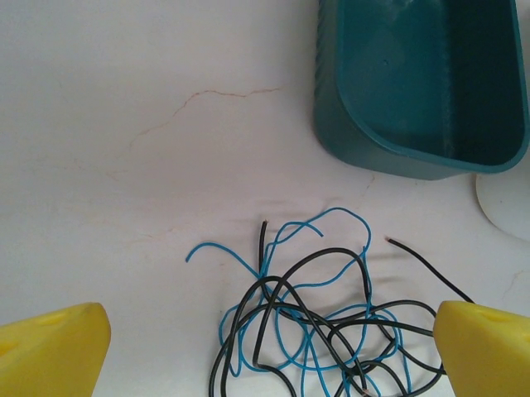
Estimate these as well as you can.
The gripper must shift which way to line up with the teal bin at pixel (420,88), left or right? Right
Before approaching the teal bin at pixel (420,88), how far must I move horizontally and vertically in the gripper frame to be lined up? 14.3 centimeters right, 3.3 centimeters up
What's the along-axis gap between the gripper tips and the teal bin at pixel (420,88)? 25.3 centimeters
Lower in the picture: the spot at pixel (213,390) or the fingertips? The spot at pixel (213,390)
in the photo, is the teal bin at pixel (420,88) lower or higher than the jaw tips Higher
